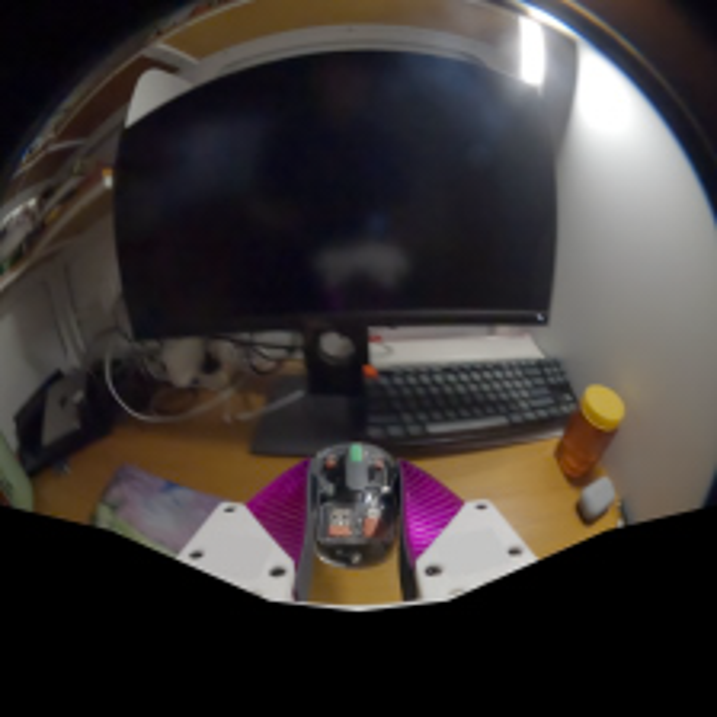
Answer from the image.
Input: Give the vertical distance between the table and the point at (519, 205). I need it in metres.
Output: It's 0.319m up.
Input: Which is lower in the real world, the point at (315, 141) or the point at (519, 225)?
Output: It's the point at (519, 225).
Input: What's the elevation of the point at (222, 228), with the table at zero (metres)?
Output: It's 0.300m up.
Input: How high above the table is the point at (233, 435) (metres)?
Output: Its height is 0.000m.
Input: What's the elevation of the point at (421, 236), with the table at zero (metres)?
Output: It's 0.273m up.
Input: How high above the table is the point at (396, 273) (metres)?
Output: Its height is 0.236m.
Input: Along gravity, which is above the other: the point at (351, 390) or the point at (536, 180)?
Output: It's the point at (536, 180).
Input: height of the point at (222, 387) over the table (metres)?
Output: Its height is 0.000m.
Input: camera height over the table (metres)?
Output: It's 0.309m up.
